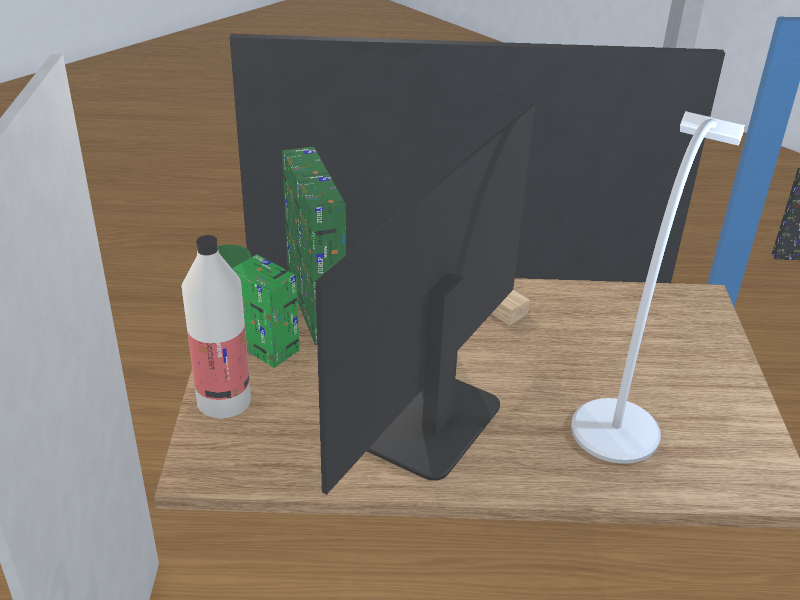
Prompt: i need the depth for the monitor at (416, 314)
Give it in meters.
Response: 1.37 metres

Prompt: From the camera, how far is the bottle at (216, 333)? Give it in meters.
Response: 1.45 metres

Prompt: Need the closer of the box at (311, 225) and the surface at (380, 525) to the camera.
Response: The box at (311, 225)

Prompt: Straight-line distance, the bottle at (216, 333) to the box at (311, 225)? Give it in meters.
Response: 0.24 metres

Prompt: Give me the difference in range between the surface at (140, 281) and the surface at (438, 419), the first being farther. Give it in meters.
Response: 1.92 metres

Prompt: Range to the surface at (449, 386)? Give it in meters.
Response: 1.50 metres

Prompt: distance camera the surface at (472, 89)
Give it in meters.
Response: 2.02 metres

